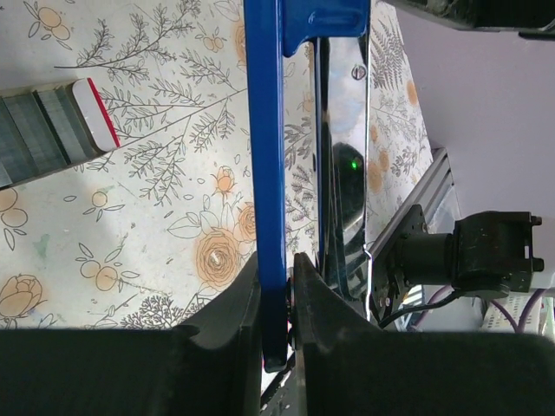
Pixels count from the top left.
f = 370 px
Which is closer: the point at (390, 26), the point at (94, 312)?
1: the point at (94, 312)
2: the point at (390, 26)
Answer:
1
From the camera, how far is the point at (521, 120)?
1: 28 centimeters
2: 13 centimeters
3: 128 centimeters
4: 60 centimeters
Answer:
4
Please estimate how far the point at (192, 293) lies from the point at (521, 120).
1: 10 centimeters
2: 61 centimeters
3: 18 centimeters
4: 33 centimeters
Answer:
2
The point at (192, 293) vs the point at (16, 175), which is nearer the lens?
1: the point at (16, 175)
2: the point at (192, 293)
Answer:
1
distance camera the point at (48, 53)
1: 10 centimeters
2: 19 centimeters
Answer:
2
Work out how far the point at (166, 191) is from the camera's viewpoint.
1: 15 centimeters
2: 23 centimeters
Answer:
2
